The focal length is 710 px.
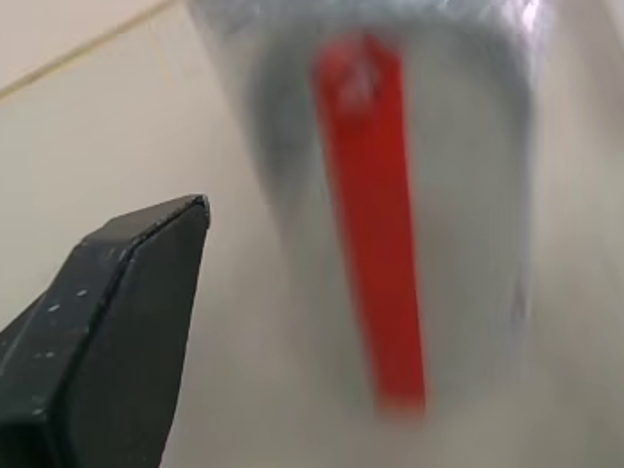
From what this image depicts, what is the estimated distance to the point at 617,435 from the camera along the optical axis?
0.120 meters

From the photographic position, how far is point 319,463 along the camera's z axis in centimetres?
12.4

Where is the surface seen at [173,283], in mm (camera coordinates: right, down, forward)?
(-17, 6, 88)

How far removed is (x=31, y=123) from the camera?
0.209 m

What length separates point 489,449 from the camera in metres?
0.125

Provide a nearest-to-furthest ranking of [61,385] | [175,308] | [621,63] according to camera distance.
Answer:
[61,385] < [175,308] < [621,63]

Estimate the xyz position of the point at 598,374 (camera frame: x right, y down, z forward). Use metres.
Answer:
(0.053, 0.026, 0.128)

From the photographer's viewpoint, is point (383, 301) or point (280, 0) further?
point (383, 301)

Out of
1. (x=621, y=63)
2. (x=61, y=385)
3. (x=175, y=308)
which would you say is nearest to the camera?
(x=61, y=385)

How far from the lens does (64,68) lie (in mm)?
225

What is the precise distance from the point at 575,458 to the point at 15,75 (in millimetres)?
196

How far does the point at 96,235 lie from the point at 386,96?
37mm

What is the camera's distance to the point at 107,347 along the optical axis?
0.228 ft

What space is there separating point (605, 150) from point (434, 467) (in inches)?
3.67

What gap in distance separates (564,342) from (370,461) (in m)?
0.044

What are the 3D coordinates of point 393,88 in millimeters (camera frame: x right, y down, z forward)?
(10, -17, 82)

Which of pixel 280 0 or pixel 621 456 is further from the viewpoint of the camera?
pixel 621 456

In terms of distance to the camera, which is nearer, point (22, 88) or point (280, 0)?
point (280, 0)

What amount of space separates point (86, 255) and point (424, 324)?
6.7cm

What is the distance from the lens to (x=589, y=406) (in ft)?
0.409

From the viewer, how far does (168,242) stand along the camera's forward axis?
86mm

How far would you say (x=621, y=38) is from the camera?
7.75 inches
